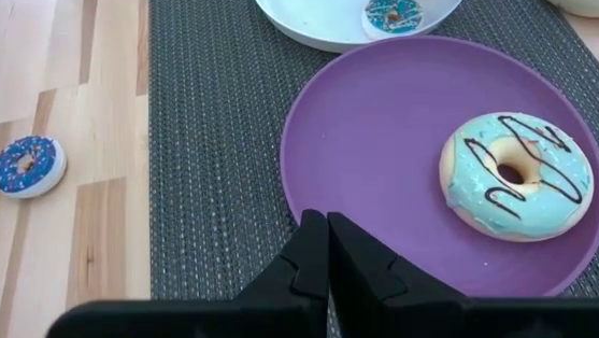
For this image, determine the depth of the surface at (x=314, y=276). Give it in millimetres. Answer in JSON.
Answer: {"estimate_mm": 66}
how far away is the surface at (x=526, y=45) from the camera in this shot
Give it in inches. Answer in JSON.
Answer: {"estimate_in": 11.3}
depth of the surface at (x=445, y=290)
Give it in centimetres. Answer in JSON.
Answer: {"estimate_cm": 6.1}
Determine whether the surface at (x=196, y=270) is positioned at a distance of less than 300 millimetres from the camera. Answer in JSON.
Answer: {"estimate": true}
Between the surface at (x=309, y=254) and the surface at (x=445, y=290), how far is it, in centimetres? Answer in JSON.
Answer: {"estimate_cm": 2.8}
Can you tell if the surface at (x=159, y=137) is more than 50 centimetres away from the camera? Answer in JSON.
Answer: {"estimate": false}
